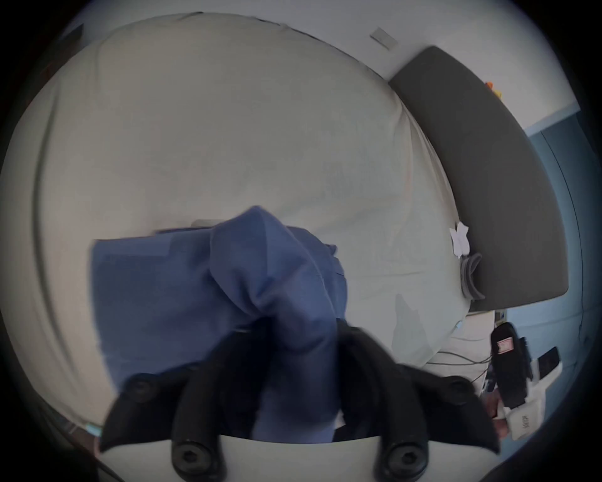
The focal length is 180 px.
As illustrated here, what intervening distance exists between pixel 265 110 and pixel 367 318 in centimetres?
34.9

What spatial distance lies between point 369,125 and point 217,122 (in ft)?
1.189

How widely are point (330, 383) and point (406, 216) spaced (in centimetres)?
34.7

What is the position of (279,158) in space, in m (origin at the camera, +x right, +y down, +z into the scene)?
(-0.028, -0.109, 0.217)

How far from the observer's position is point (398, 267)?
27.5 centimetres

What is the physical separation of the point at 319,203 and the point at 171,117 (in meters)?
0.240

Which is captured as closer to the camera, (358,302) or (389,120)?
(358,302)

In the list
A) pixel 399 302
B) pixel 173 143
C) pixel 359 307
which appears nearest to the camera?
pixel 173 143

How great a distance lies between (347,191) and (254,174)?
14.1cm

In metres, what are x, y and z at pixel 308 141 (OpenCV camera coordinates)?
(0.010, -0.156, 0.250)

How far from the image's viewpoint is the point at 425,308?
30.1 cm

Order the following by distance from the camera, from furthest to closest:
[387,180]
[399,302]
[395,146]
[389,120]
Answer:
[389,120] → [395,146] → [387,180] → [399,302]

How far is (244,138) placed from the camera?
7.92 inches

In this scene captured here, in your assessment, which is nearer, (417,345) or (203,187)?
(203,187)

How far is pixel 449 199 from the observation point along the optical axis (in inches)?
21.48

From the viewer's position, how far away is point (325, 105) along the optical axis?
1.009 ft

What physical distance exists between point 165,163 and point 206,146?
2.12 inches

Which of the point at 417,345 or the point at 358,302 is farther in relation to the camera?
the point at 417,345

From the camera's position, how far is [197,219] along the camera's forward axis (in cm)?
15.6

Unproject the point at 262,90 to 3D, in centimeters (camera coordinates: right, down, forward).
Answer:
(-6.9, -27.2, 24.0)

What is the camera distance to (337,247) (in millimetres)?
223

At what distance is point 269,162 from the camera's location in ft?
0.686

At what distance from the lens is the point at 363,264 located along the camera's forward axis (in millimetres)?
238
